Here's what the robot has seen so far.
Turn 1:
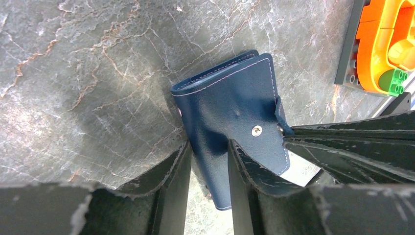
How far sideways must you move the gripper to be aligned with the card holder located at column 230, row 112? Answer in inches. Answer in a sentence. Measured left/right from the fingertips, the card holder located at column 230, row 112 sits 0.6 inches to the right.
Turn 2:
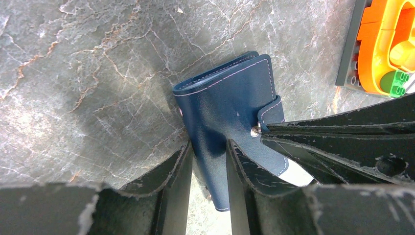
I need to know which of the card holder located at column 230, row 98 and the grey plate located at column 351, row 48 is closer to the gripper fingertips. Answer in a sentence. Of the card holder located at column 230, row 98 and the grey plate located at column 351, row 48, the fingers are closer to the card holder.
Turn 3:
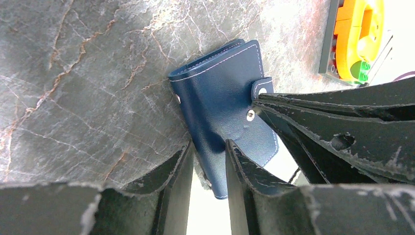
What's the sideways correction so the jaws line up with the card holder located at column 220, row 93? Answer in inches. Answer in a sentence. Measured left/right from the fingertips, the card holder located at column 220, row 93 sits 0.3 inches to the right.
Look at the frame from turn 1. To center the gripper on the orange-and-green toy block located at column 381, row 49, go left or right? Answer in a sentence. With respect to the fingers, the orange-and-green toy block located at column 381, row 49 is located on the right.
